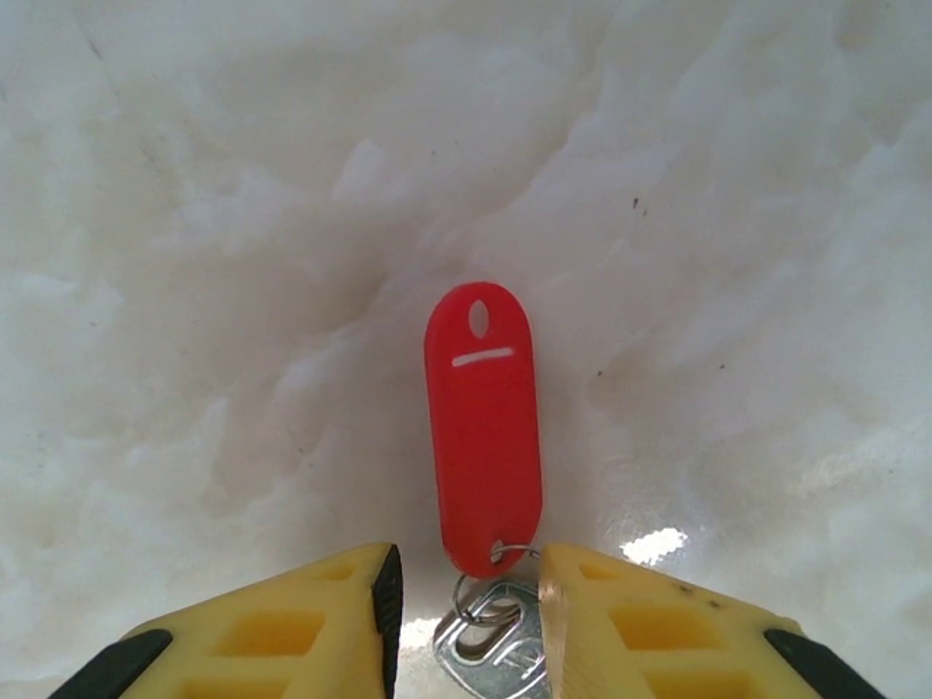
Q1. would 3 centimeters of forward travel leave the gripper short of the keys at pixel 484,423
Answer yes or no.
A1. no

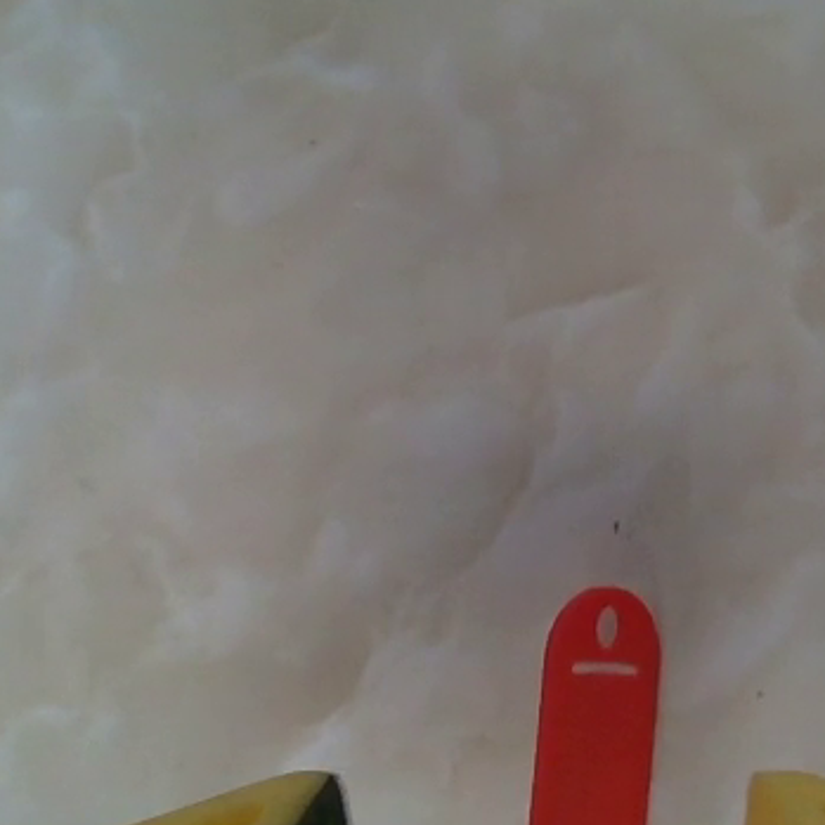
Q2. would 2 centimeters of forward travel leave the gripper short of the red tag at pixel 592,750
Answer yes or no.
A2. yes

